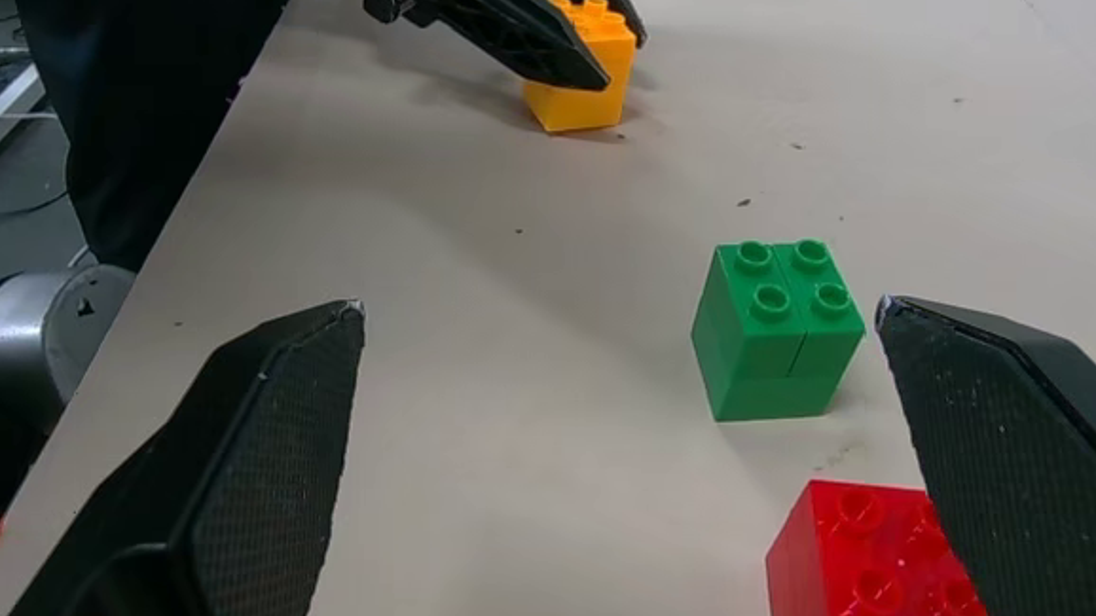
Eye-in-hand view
> Dragging both straight at the camera, does the green cube near column 778, row 326 reach it after the red cube near column 878, row 615?
Yes
> With y measured downward from the top of the image, whose center has the lower y number, the red cube near column 878, row 615 or the green cube near column 778, row 326?
The green cube
> Trimming the image upward from its lower edge, which of the red cube near column 878, row 615 or the green cube near column 778, row 326 is the first to be trimmed off?
The red cube
